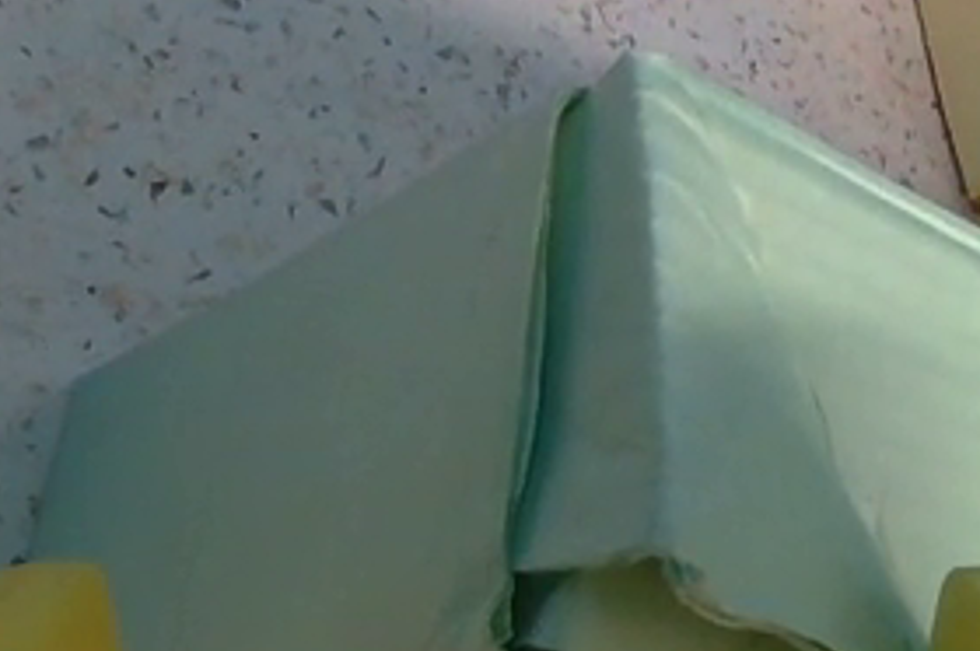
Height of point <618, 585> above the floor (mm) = 104
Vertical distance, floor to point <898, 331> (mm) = 104
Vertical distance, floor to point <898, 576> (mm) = 105
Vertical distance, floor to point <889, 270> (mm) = 104
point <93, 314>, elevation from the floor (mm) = 0
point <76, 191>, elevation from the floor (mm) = 0
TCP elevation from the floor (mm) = 87
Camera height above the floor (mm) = 169
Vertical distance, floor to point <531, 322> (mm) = 98
